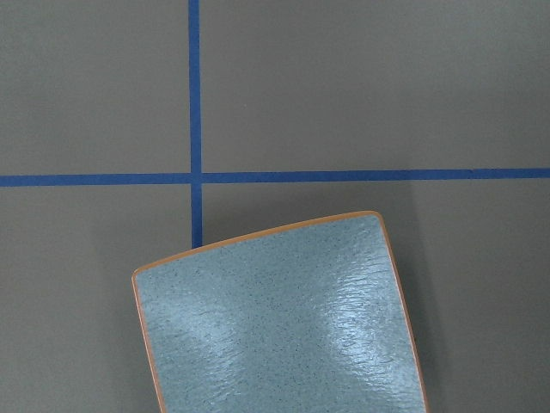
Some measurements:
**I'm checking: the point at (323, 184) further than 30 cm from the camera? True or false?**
True

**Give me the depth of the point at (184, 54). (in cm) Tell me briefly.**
The z-distance from the camera to the point at (184, 54) is 38.2 cm.

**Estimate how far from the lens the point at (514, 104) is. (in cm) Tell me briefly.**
The depth of the point at (514, 104) is 40.3 cm.

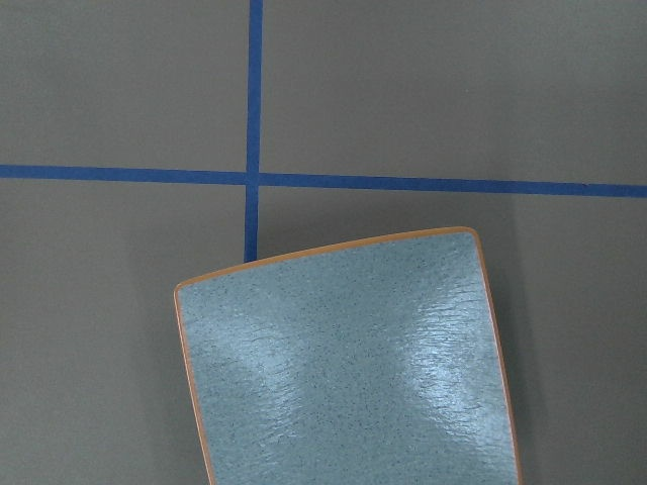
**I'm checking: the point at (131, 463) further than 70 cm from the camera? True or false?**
False

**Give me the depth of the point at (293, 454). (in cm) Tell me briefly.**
The z-distance from the camera to the point at (293, 454) is 31.8 cm.

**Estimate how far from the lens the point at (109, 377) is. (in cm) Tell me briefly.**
The depth of the point at (109, 377) is 37.1 cm.

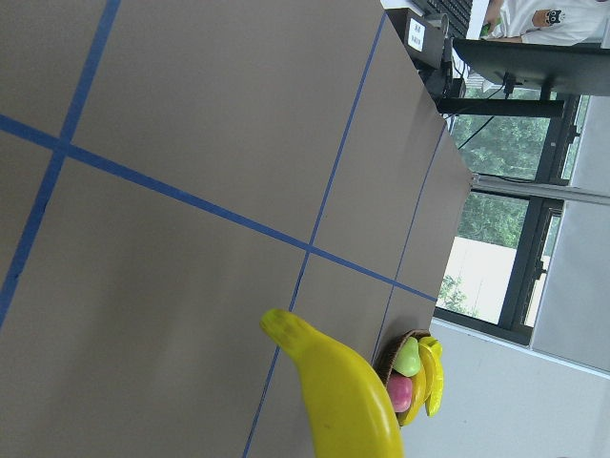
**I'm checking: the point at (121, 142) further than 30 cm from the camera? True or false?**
True

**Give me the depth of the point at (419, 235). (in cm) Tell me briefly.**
The z-distance from the camera to the point at (419, 235) is 107.6 cm.

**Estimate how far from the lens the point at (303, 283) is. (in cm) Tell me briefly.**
The depth of the point at (303, 283) is 67.5 cm.

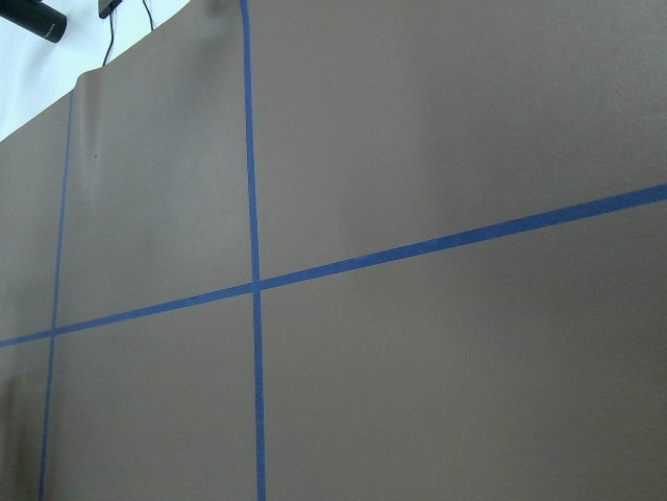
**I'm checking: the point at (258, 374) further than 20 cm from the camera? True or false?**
True

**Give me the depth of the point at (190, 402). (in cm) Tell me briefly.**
The z-distance from the camera to the point at (190, 402) is 50.9 cm.

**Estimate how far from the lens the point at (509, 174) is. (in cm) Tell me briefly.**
The depth of the point at (509, 174) is 35.8 cm.

